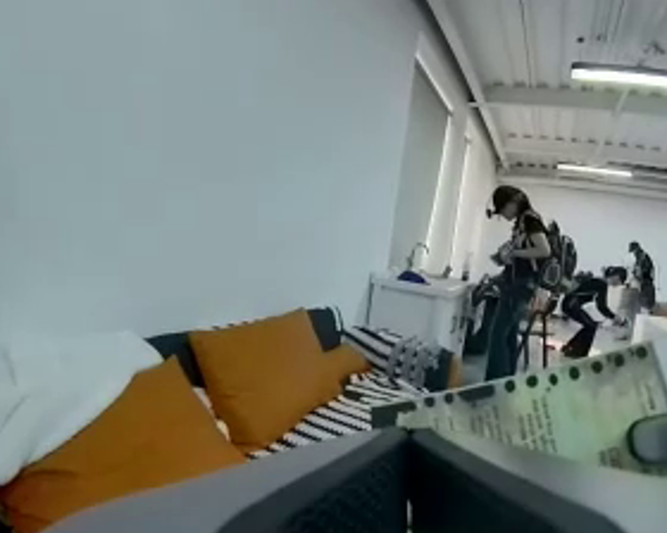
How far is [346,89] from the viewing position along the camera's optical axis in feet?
5.433

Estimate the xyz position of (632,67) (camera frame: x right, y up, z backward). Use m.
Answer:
(2.182, 1.521, -1.906)

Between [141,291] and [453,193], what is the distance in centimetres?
361.7

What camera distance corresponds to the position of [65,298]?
79.3cm

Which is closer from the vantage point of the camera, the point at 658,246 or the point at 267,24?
the point at 267,24

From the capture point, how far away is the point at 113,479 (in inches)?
24.16

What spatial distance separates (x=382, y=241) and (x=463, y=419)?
2.088m

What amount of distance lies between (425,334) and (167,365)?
4.873ft

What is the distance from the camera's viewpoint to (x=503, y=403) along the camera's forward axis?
213 mm

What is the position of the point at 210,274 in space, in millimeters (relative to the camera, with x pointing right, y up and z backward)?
(-404, -28, -1179)

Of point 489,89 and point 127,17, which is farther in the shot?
point 489,89

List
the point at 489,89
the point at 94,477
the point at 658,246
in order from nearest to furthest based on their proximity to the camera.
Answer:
the point at 94,477, the point at 489,89, the point at 658,246

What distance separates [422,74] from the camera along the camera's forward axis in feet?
9.359

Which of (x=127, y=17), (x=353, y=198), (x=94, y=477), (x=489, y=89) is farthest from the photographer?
(x=489, y=89)

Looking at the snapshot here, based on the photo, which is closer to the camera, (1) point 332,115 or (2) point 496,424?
(2) point 496,424

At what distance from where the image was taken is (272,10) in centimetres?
116.3

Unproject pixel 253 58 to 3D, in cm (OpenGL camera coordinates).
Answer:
(-29.6, 72.0, -115.6)

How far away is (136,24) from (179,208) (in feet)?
1.696

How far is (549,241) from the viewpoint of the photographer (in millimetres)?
1972

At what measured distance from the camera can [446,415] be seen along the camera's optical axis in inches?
8.98

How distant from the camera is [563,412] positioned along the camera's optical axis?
190mm

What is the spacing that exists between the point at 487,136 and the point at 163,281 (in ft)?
16.121

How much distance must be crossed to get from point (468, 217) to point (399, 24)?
121.74 inches
